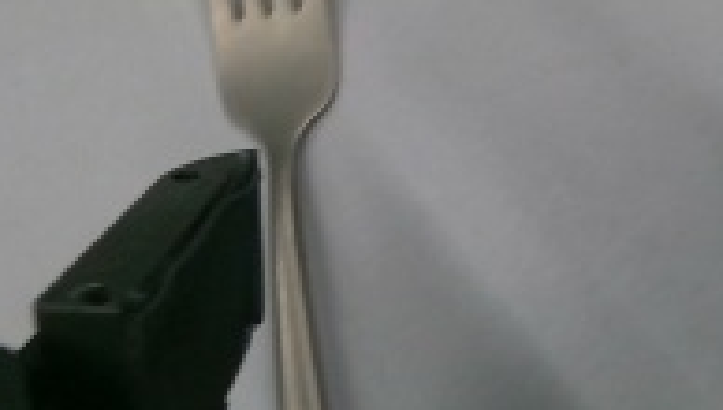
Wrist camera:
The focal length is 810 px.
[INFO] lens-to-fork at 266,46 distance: 15.8 cm.
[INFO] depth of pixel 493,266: 13.9 cm.
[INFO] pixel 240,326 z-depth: 9.4 cm.
